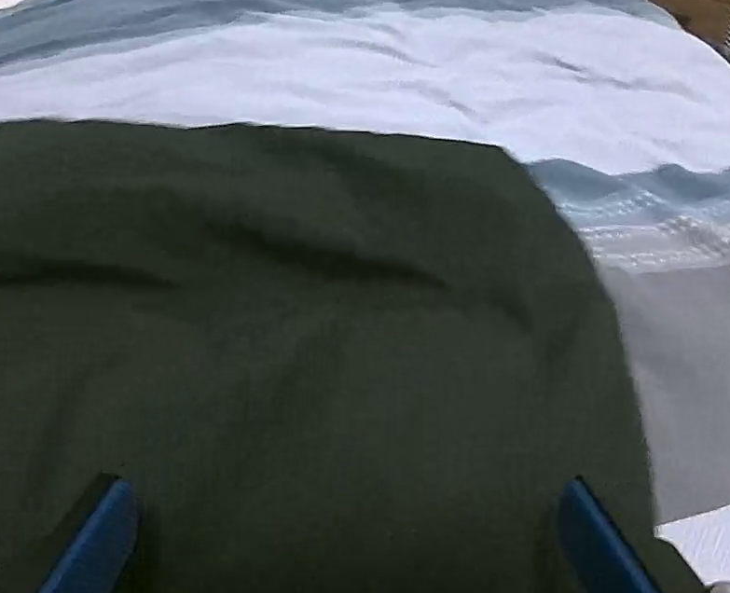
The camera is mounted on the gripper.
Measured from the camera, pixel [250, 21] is 58 cm away.
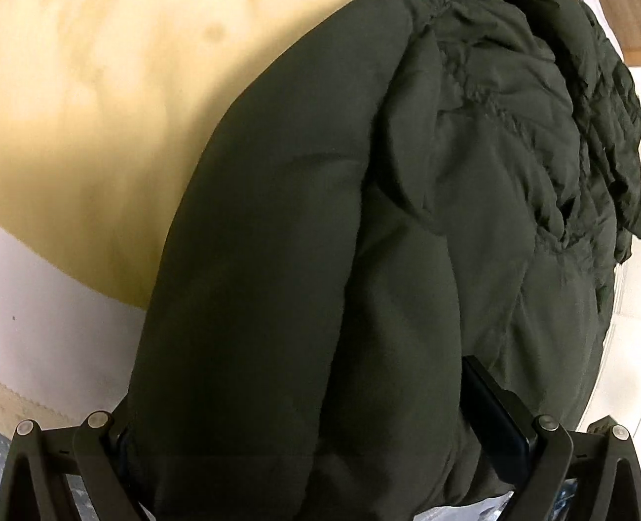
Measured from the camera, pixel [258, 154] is 6 cm away.
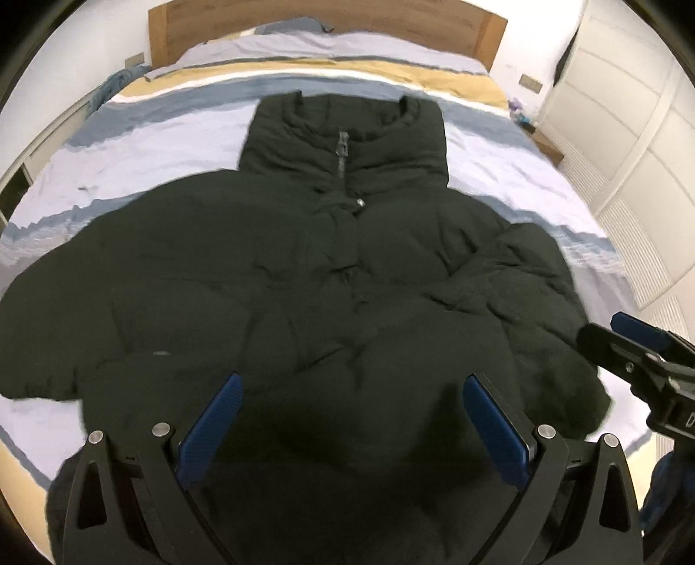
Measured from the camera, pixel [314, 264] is 24 cm away.
